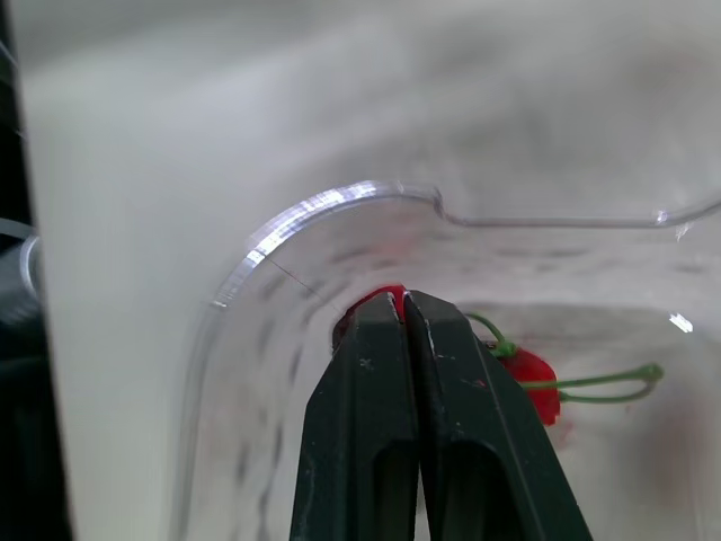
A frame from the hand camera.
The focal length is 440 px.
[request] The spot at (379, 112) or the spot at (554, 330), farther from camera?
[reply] the spot at (379, 112)
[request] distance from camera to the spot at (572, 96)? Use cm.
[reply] ~16.5 cm
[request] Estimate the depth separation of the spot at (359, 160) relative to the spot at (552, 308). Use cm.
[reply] ~2.3 cm
